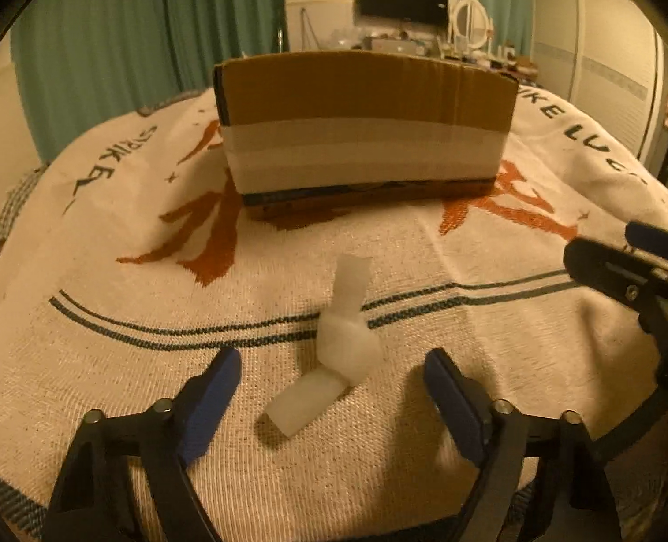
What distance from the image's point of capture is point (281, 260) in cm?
16.6

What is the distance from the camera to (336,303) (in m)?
0.12

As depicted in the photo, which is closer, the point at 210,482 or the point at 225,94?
the point at 210,482

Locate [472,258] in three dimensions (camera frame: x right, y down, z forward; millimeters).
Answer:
(87, -8, 156)

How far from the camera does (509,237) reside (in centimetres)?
16.8

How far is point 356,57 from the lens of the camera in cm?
11.3

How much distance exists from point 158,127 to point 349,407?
22.02 inches

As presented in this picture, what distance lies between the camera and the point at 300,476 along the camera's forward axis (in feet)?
0.29

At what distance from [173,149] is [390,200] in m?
0.31

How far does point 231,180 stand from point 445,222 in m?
0.20

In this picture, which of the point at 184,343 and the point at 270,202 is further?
the point at 270,202

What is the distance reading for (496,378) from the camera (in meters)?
0.11

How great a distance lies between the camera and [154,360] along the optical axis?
11.4 cm

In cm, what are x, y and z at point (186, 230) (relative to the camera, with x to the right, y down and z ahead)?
(-12.0, -3.4, 19.7)

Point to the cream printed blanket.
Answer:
(113, 334)

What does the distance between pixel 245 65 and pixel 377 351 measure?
15.8cm

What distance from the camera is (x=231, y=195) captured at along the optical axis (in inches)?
8.68

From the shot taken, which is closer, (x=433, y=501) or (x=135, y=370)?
(x=433, y=501)

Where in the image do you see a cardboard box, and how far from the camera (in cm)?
(365,123), 14.2 cm
